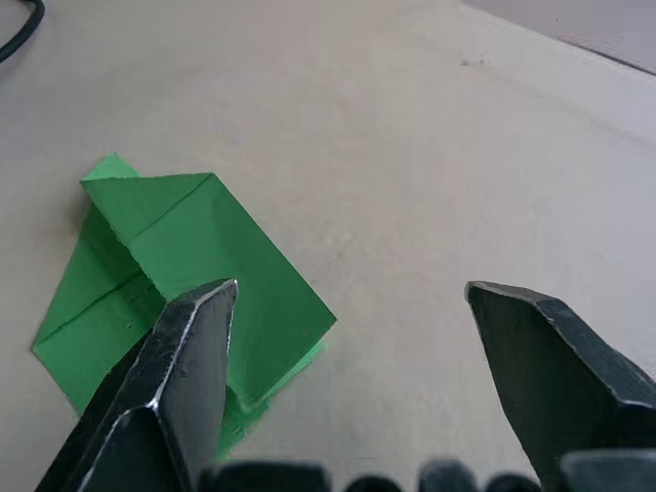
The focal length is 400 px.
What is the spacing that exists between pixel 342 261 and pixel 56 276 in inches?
4.36

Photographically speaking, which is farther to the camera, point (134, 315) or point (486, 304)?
point (134, 315)

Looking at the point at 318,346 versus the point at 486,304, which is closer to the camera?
the point at 486,304

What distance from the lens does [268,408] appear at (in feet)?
0.410

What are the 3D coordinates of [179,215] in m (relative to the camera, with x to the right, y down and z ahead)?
(-0.056, -0.010, 0.152)

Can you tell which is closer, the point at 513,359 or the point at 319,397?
the point at 513,359

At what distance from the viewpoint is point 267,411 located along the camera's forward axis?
4.90 inches

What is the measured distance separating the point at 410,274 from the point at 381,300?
1.7 centimetres

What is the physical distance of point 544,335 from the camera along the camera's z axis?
0.070m

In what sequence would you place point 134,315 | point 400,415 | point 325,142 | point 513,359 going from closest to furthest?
1. point 513,359
2. point 400,415
3. point 134,315
4. point 325,142

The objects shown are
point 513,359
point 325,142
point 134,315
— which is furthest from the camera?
point 325,142

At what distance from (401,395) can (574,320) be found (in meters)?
0.069

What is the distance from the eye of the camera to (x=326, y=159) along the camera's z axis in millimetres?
191

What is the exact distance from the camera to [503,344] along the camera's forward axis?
3.35 inches

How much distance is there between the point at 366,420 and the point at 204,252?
7.9 cm

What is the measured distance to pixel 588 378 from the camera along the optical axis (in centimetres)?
6.1

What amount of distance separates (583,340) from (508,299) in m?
0.020

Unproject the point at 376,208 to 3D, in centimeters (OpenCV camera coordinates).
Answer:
(2.1, -1.5, 17.4)

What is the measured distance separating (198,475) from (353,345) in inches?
2.98

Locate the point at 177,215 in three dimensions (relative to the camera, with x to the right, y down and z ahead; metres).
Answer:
(-0.057, -0.010, 0.152)

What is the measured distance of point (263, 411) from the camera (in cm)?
12.4

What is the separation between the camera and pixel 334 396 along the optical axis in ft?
0.418

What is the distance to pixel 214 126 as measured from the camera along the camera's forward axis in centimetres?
20.4
